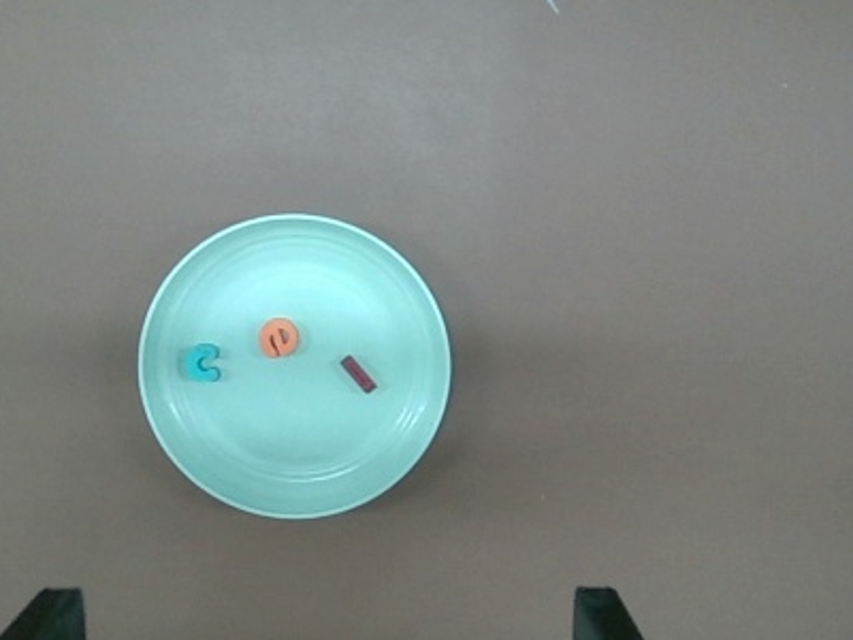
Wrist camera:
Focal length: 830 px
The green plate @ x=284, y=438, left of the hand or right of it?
Left.
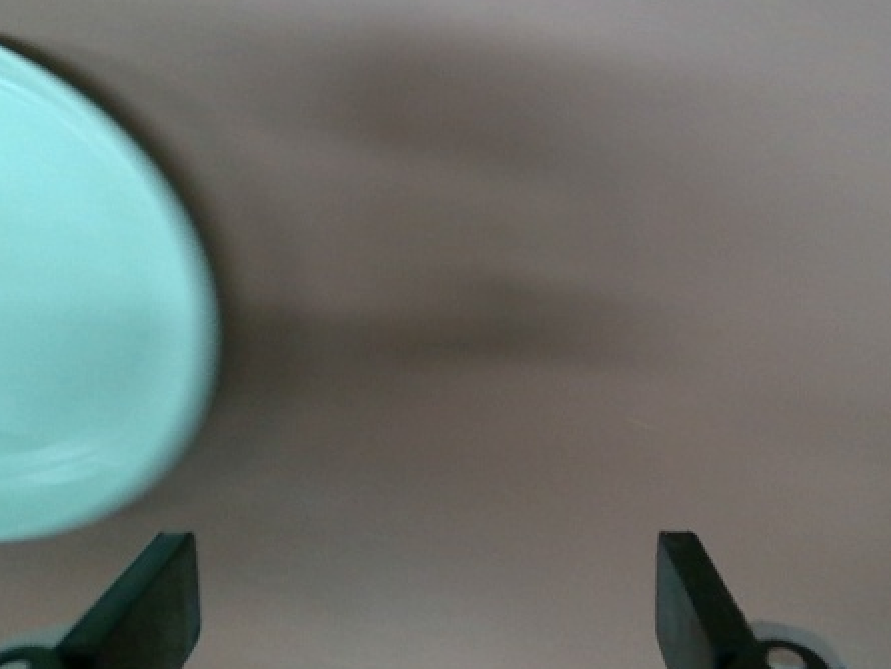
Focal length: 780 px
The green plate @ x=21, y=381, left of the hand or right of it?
Left.
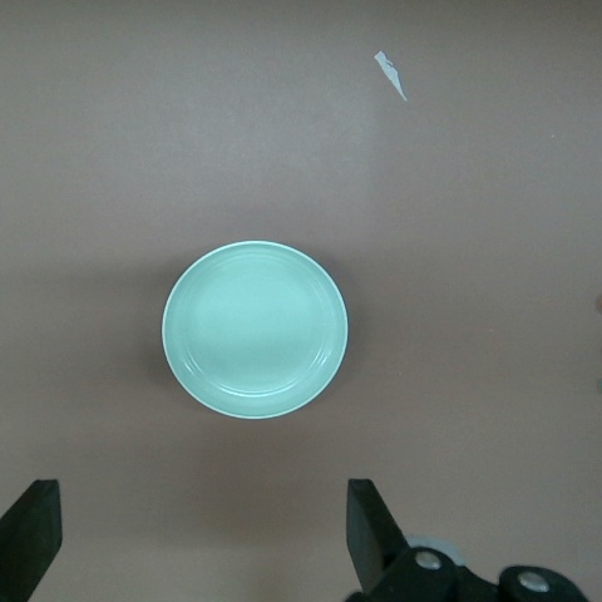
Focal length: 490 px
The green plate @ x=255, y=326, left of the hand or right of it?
Right.
